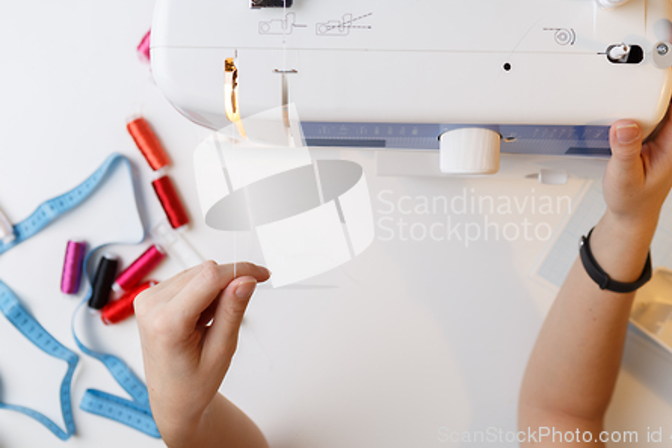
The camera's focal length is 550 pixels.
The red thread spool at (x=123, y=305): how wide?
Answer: 2.0 centimeters
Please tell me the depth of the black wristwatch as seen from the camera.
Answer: 44.8 centimeters
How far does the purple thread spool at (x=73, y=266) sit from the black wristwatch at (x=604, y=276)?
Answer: 49.0 centimeters
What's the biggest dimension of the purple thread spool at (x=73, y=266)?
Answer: 5.1 centimeters
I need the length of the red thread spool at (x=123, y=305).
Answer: 6.5 centimeters
